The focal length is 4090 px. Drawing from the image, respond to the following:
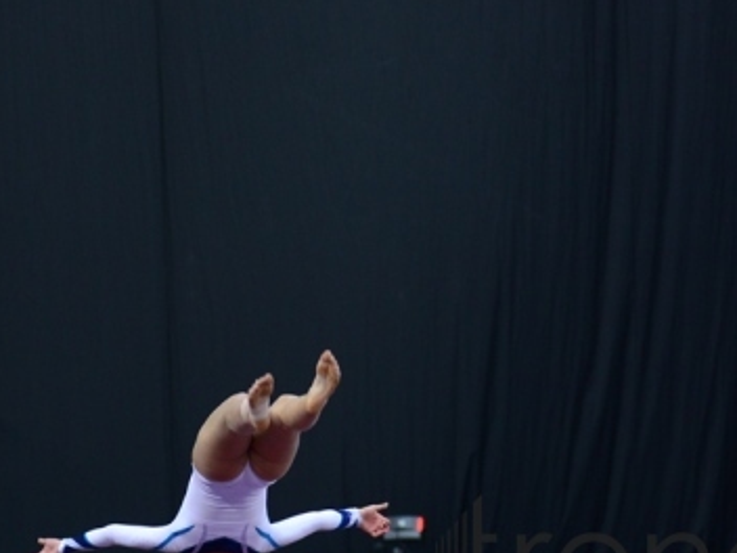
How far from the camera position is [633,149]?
2007 cm

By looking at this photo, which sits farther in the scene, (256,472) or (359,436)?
(359,436)

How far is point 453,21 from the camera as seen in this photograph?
19.6m

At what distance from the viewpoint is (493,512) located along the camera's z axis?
19.3 m

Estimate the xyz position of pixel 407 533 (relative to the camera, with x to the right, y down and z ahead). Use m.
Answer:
(0.16, 1.09, 17.30)

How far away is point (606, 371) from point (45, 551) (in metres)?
7.04

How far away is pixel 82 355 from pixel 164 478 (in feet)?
2.22

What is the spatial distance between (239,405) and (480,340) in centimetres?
647

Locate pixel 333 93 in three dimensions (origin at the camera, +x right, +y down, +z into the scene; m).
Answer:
(-0.16, -0.86, 19.24)

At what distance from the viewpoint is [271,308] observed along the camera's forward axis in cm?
1889

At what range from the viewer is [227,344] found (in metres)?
18.7

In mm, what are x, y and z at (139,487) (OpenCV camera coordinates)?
(-1025, 941, 18259)

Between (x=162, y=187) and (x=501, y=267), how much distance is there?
76.2 inches

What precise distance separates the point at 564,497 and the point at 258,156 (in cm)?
226

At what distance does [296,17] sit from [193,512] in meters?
5.77

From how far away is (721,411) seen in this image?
65.6ft

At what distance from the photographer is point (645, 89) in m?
20.1

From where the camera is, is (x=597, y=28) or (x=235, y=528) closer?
(x=235, y=528)

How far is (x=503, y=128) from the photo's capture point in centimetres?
1974

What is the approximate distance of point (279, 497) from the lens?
18.7 meters
